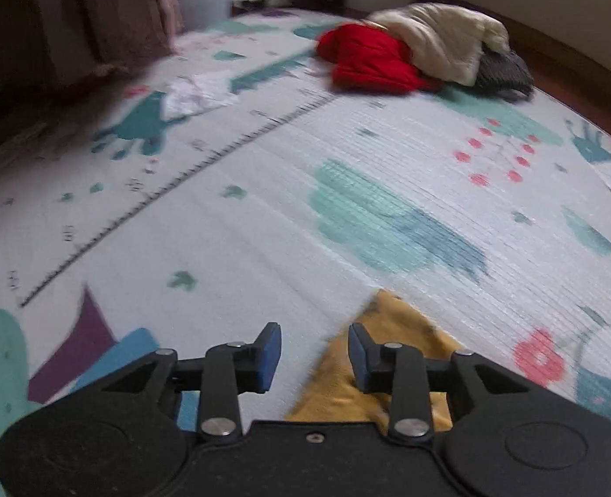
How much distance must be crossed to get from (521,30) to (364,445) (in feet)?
5.126

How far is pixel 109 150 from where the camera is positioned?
1.327ft

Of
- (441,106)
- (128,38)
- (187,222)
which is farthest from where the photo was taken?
(441,106)

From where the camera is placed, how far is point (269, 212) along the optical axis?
31.6cm

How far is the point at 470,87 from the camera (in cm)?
52.5

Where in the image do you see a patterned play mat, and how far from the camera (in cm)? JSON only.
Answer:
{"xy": [270, 218], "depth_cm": 31.1}

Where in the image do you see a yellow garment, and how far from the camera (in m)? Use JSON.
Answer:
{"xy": [397, 323], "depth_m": 0.219}

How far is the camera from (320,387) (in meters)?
0.191

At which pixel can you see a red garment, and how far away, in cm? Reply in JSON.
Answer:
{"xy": [371, 65], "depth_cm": 46.6}

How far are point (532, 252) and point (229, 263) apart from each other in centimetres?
30.5

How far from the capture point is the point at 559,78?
691mm

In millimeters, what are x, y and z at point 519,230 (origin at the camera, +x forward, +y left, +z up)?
(301, -233, 22)

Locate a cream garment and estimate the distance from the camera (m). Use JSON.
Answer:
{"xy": [441, 43], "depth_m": 0.464}

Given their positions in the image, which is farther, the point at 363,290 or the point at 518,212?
the point at 518,212

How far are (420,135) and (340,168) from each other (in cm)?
14.0

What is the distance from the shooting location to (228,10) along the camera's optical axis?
870mm

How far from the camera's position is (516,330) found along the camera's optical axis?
0.232 m

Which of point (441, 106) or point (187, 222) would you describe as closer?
point (187, 222)

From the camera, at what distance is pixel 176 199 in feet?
1.089

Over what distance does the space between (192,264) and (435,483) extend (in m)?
0.270

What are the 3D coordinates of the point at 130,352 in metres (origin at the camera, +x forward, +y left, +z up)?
(0.228, 0.143, -0.083)
